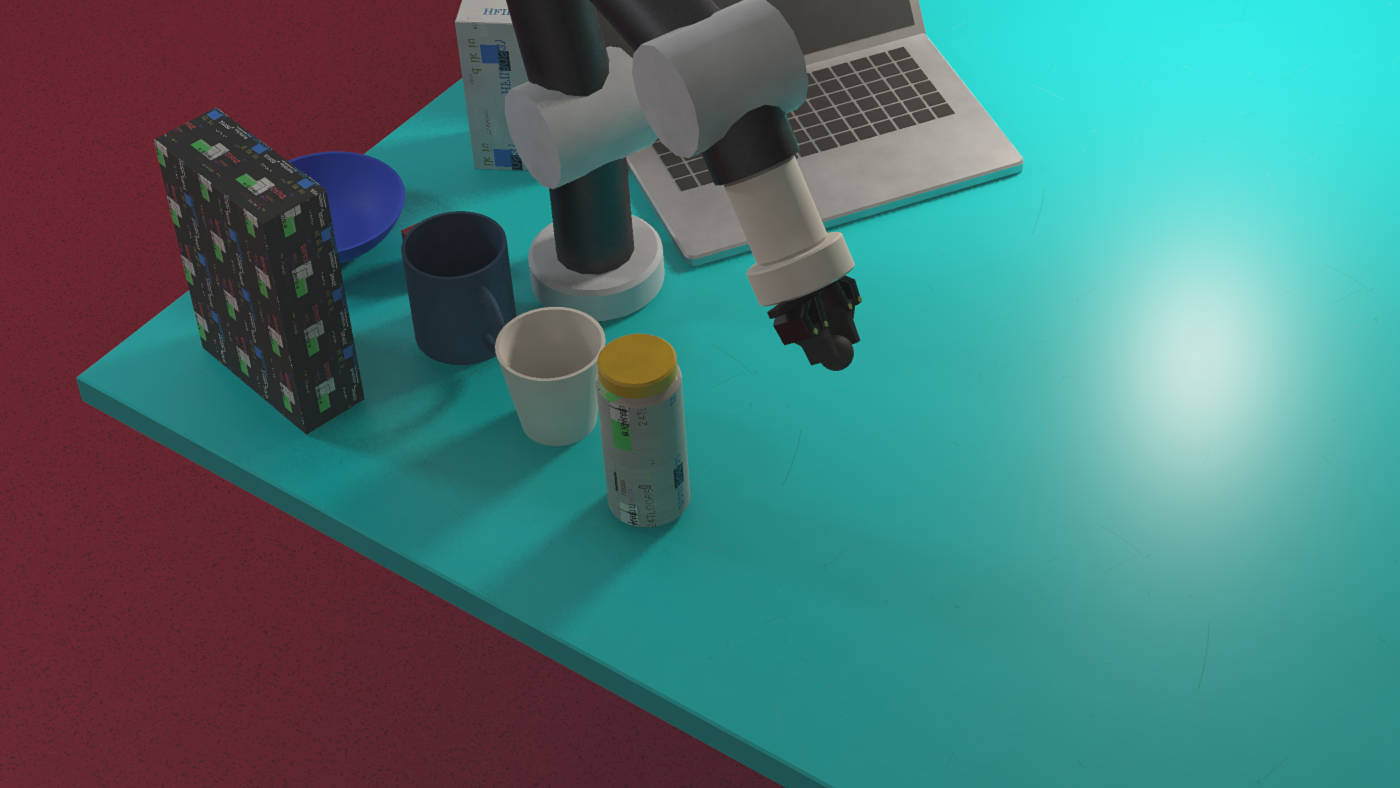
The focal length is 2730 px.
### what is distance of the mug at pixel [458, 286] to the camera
220 cm.

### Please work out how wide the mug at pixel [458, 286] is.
9 cm.

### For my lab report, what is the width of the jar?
6 cm.

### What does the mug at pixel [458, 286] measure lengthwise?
13 cm.

